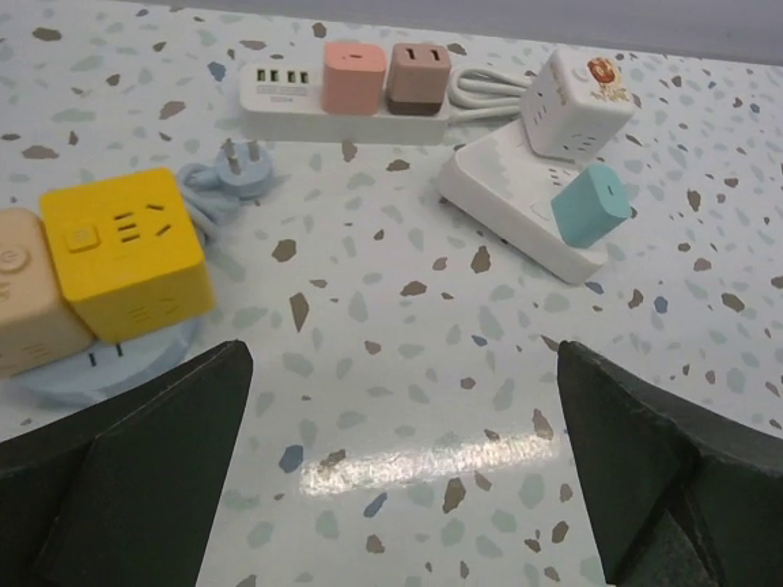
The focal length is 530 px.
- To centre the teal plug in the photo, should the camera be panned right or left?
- Right
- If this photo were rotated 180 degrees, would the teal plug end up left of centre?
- Yes
